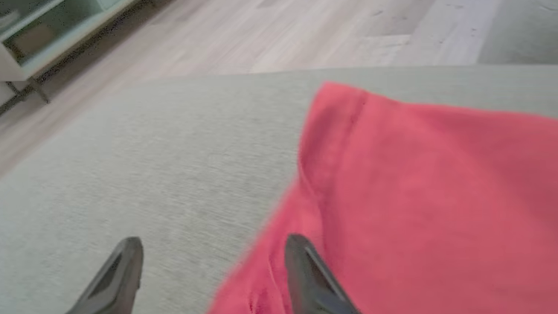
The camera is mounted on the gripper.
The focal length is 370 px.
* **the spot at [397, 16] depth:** 121 centimeters
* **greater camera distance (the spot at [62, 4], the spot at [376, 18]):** The spot at [62, 4]
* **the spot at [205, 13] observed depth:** 187 centimeters
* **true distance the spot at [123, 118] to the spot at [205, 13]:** 165 centimeters
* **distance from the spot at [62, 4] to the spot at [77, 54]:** 40 centimeters
